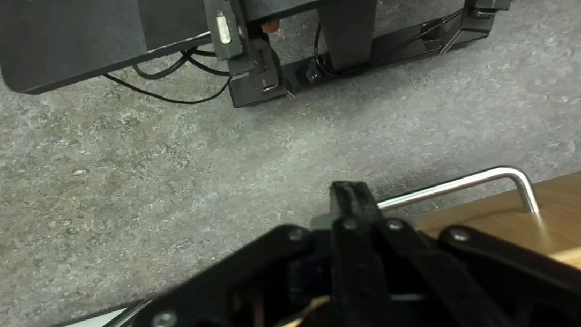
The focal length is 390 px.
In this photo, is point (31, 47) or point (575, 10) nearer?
point (31, 47)

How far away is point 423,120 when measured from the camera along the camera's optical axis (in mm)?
963

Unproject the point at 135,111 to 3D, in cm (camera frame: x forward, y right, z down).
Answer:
(111.5, -44.7, -15.1)

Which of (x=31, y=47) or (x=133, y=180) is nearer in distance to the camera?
(x=31, y=47)

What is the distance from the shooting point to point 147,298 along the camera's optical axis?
1.134 m

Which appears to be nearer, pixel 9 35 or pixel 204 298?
pixel 204 298

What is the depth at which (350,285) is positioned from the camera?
9.3 cm

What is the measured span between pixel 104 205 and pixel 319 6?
1.074 m

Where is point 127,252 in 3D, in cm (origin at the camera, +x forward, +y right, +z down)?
(114.0, -47.9, 26.0)

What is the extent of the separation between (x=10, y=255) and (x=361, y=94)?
117.8cm

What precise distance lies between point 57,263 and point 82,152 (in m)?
0.354

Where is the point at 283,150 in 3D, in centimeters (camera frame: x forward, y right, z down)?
(103.5, -2.0, -3.3)

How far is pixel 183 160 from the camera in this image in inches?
43.07

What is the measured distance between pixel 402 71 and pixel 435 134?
17.2 centimetres

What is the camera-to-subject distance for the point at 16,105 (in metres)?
1.175

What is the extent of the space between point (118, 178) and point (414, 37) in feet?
2.892

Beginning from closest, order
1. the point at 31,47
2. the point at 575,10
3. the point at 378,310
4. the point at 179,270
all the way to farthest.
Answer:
1. the point at 378,310
2. the point at 31,47
3. the point at 575,10
4. the point at 179,270

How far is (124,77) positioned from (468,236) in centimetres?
115.1

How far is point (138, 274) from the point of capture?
1137 mm

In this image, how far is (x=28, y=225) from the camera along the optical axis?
3.924 ft

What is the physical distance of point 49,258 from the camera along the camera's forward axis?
3.903 ft

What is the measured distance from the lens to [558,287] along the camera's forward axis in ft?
0.329

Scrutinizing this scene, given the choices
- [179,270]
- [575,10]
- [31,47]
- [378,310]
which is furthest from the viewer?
[179,270]
